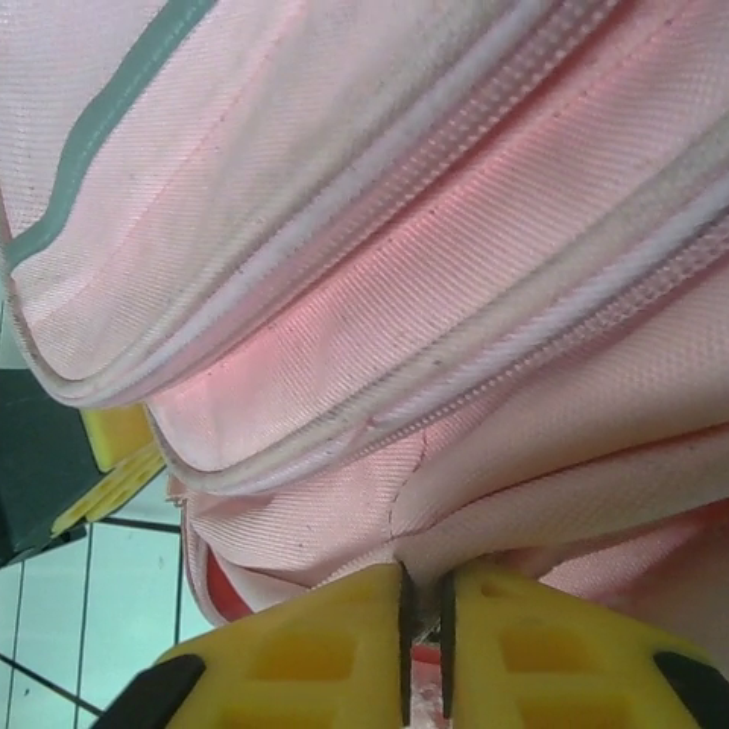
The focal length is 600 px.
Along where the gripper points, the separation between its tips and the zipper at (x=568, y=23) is 1 cm.
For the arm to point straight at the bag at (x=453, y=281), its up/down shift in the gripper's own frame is 5 cm up.
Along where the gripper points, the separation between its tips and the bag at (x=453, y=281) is 1 cm.
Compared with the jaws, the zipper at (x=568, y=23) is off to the right.
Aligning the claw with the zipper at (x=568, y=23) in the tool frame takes 2 cm right and 8 cm up.
